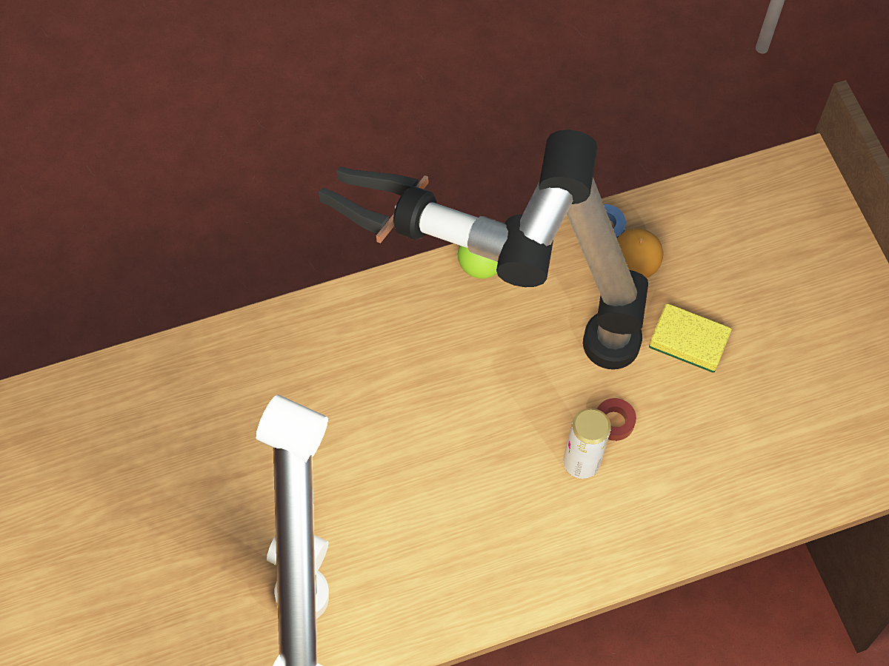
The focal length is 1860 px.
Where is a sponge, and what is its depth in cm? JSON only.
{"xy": [690, 337], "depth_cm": 270.6}
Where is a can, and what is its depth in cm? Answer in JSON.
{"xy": [587, 443], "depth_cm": 251.6}
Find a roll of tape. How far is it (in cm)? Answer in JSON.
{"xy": [623, 411], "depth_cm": 266.4}
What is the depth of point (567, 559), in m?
2.58
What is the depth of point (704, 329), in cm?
271.3
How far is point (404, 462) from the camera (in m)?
2.63
